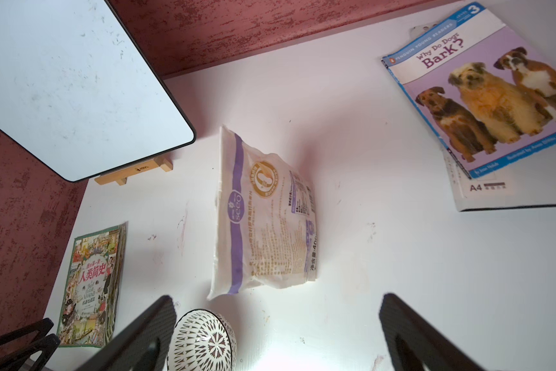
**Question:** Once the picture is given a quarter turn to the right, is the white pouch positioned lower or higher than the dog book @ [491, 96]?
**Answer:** higher

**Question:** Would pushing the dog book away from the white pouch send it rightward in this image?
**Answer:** yes

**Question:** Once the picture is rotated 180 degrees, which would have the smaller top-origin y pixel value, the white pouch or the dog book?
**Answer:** the white pouch

